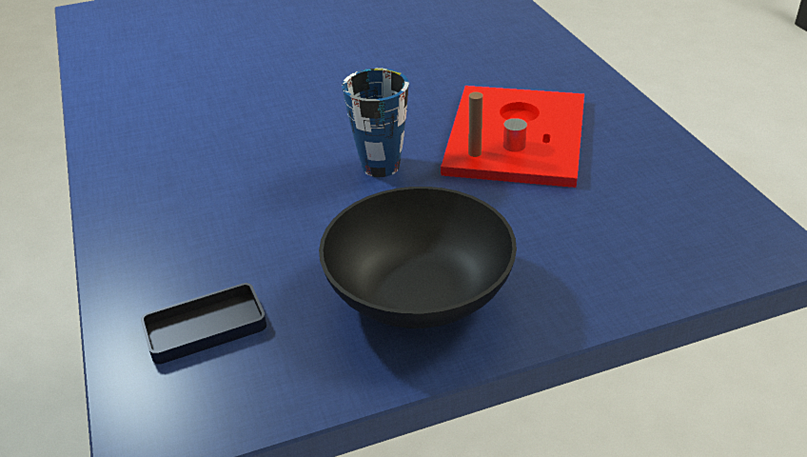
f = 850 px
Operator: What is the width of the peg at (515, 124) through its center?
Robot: 0.8 inches
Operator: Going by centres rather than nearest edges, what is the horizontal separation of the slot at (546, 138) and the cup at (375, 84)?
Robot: 6.0 inches
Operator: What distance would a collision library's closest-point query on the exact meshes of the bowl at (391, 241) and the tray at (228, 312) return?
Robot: 2.0 inches
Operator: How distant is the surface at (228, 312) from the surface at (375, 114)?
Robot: 7.9 inches
